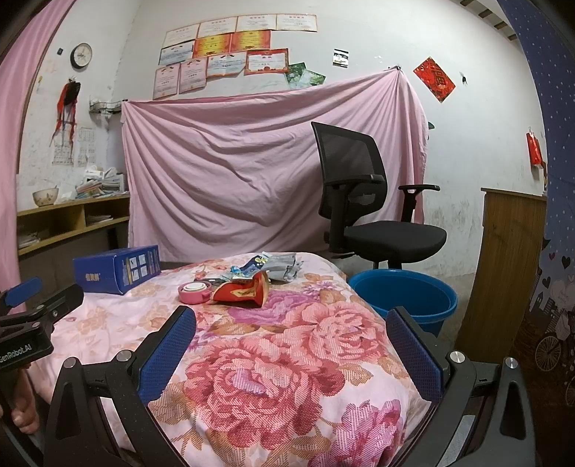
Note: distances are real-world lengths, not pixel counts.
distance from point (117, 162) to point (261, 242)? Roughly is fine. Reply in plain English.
I get 119 cm.

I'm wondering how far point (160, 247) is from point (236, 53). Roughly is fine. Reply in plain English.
Roughly 137 cm in a straight line.

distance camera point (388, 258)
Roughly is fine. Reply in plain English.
Depth: 67 cm.

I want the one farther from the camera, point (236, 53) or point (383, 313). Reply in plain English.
Point (236, 53), by depth.

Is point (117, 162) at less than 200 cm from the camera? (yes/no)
Yes

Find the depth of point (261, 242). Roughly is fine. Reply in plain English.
131 cm or so.

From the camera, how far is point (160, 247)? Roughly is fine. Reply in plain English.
It's 125 cm away.

